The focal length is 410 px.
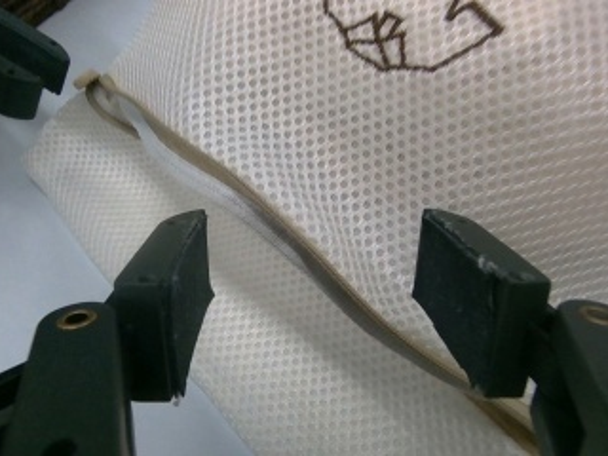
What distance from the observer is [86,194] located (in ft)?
0.667

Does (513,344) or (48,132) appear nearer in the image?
(513,344)

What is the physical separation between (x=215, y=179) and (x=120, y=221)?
5.3 centimetres

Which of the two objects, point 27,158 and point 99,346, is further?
point 27,158

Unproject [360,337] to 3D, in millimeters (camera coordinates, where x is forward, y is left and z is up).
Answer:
(160, -22, -42)

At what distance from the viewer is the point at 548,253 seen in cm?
14.5

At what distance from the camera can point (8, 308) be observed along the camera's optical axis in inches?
7.67

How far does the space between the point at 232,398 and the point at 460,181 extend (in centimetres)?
11.9

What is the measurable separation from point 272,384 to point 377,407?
3.9 cm

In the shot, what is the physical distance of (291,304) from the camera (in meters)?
0.166

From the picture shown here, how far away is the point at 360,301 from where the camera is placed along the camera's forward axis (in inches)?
6.26

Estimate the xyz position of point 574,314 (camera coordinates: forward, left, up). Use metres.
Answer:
(0.070, -0.045, -0.015)

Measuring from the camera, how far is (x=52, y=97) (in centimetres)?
25.9

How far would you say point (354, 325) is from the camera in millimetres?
162

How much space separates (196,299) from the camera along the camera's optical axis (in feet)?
0.291

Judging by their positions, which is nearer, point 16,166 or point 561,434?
point 561,434

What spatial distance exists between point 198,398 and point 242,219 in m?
0.075
